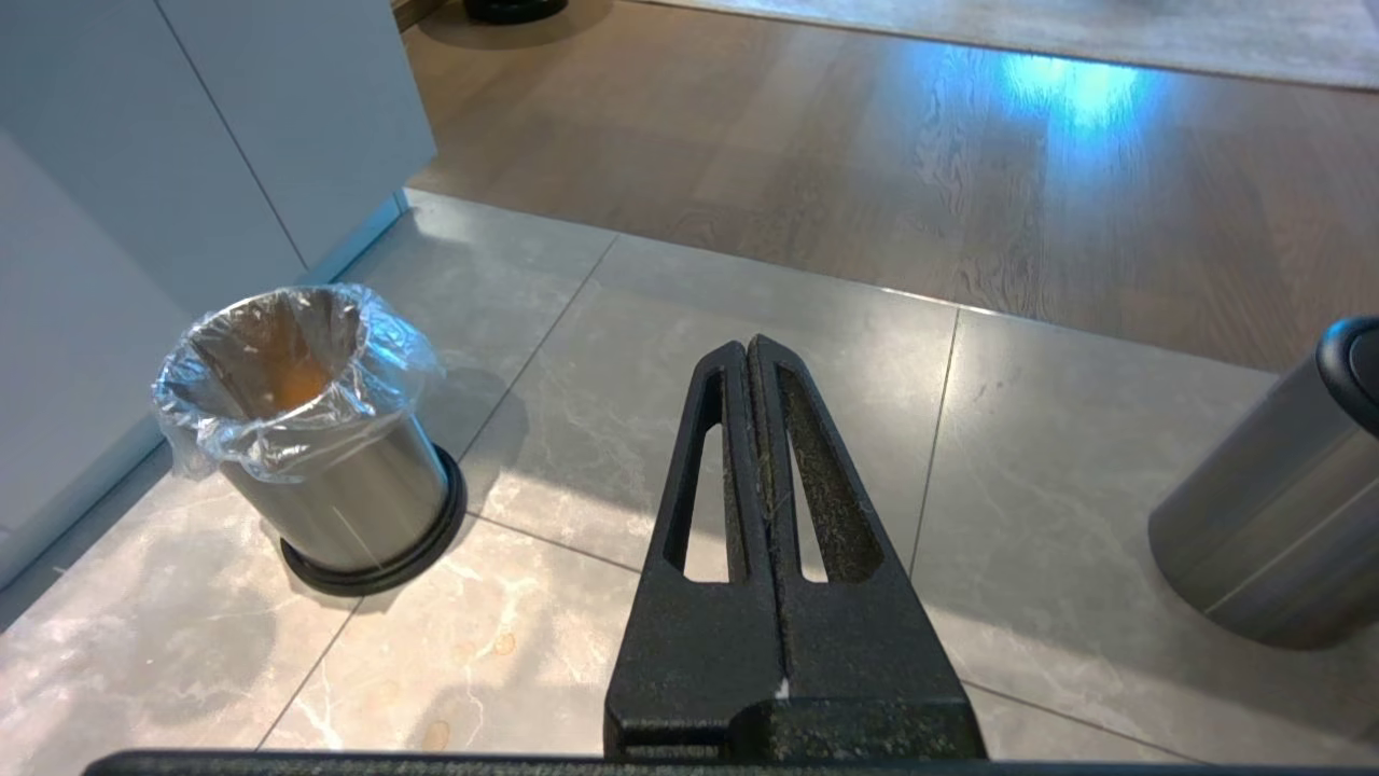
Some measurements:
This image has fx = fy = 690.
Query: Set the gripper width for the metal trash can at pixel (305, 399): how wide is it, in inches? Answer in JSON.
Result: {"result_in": 9.1}
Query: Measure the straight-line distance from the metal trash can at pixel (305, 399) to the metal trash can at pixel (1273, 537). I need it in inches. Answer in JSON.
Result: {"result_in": 40.1}
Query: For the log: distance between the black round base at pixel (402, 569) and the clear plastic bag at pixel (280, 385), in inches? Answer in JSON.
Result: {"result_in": 9.8}
